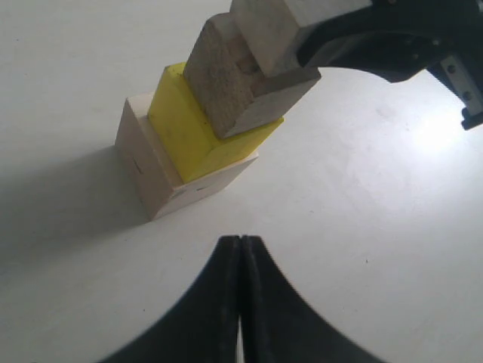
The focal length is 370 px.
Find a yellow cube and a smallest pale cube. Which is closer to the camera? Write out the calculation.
Yellow cube: pixel (198, 154), depth ≈ 23.3 cm
Smallest pale cube: pixel (163, 192), depth ≈ 27.8 cm
Compare the depths: 23.3 < 27.8
Closer: yellow cube
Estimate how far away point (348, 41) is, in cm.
16.0
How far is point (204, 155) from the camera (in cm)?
22.8
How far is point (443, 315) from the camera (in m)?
0.412
